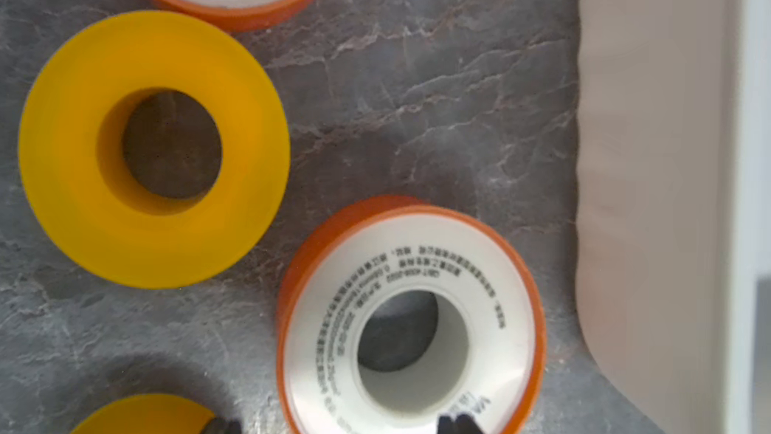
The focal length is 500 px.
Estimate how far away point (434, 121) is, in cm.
14.8
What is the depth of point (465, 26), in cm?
14.7
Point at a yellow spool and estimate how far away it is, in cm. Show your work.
Pixel: (143, 238)
Edges: (154, 12), (154, 287)
Span in pixels = 287 - 12 = 275 px
Physical span: about 5.7 cm
Distance = focal length * physical span / span in pixels = 500 * 5.7 / 275 = 10.4 cm
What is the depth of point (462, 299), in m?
0.13
